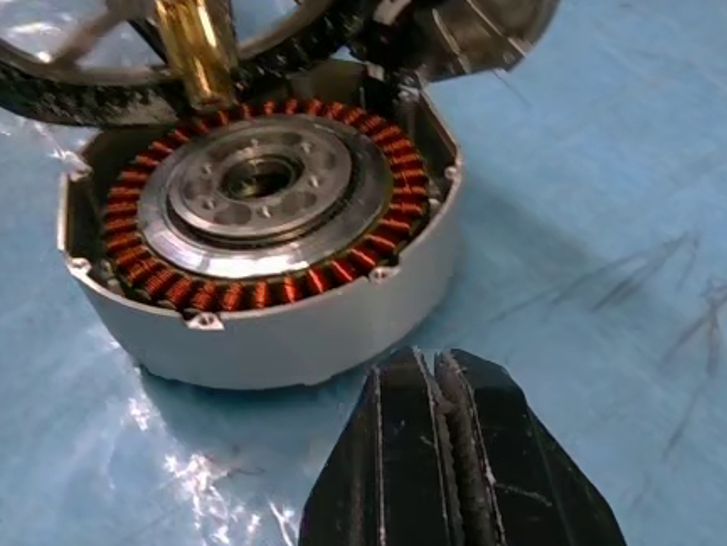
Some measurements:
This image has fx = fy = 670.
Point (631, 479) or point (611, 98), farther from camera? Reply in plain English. Point (611, 98), it's more distant.
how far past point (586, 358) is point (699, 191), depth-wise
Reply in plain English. Roughly 3.3 cm.
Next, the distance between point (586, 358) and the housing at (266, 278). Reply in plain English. I get 7.3 cm.
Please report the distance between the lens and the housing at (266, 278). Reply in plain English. 13.2 cm, roughly.
